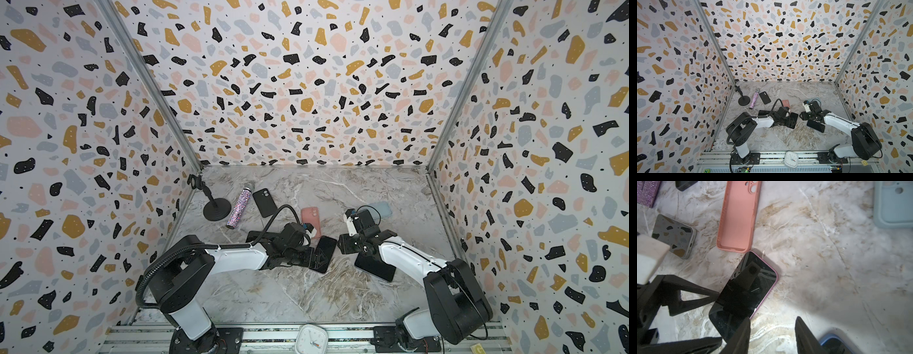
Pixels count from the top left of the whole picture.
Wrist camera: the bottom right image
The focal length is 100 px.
- How should I move, left or right, to get my gripper in line with the pink-rimmed phone at <756, 284>?
= left
- Compute the distance along the gripper's forward axis from the finger tips to the empty pink case at <738, 218>. I need it in millimetres. Just the number.
= 148
- Is the empty pink case at <738, 218> right of the gripper or left of it?
= left
- Is the pink-rimmed phone at <756, 284> beyond where the jaws end up after a 40 mm advance along their pointing direction? Reply YES or NO.
= YES
